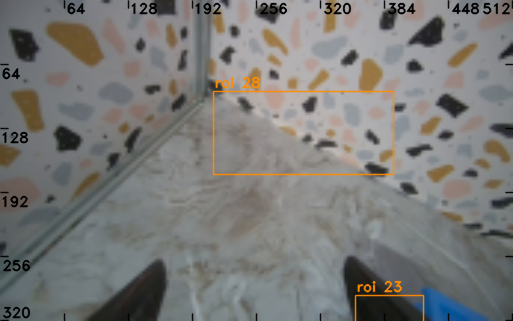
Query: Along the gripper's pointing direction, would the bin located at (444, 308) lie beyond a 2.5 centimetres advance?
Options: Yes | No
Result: Yes
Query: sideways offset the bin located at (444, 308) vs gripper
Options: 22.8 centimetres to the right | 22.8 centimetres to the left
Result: 22.8 centimetres to the right
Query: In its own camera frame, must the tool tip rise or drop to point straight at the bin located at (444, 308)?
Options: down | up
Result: down
